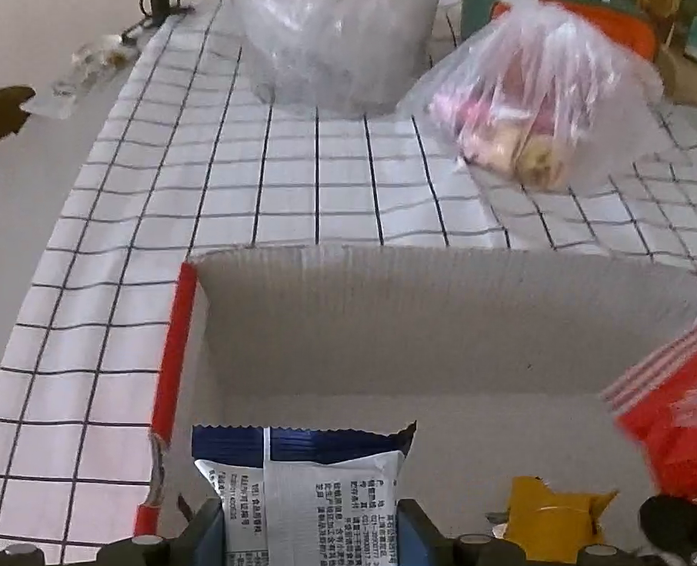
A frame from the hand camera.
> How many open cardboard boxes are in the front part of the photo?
Just one
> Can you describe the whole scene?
A gripper holds a packet with printed writing over an open cardboard box, which has other wrapped items in it. The box sits on a cloth with a grid of dark lines, and there are plastic bags and other items further back.
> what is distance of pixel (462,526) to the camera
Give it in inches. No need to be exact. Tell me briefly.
Close to 11 inches.
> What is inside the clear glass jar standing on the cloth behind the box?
It isn't a glass jar but a clear plastic bag, with pink and yellowish things inside.
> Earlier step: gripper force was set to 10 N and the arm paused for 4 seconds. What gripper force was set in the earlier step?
10 N
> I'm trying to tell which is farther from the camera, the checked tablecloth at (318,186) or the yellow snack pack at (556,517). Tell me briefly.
The checked tablecloth.
